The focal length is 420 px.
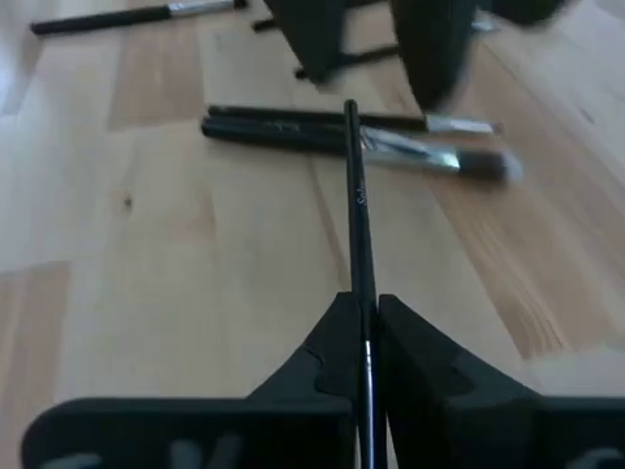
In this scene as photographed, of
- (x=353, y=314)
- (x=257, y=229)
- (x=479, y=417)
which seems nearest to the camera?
(x=479, y=417)

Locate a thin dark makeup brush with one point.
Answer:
(354, 196)

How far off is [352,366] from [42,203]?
0.156 meters

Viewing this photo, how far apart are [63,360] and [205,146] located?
4.00 inches

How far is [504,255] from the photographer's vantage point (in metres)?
0.147

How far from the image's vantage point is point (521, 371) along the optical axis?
121mm

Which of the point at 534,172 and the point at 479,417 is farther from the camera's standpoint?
the point at 534,172

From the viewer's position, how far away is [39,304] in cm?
14.0

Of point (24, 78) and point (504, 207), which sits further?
point (24, 78)

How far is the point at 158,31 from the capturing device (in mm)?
257

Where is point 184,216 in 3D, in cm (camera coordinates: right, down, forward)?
(-4.9, -0.7, 16.3)

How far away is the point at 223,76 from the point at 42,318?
0.146 m

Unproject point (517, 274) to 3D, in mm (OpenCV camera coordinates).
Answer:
(70, 14, 142)

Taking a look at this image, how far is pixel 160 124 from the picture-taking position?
0.656 feet

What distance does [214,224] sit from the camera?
0.525 feet

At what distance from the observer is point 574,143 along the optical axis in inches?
7.24

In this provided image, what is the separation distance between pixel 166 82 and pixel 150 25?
2.64 inches

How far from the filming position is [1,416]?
4.66 inches
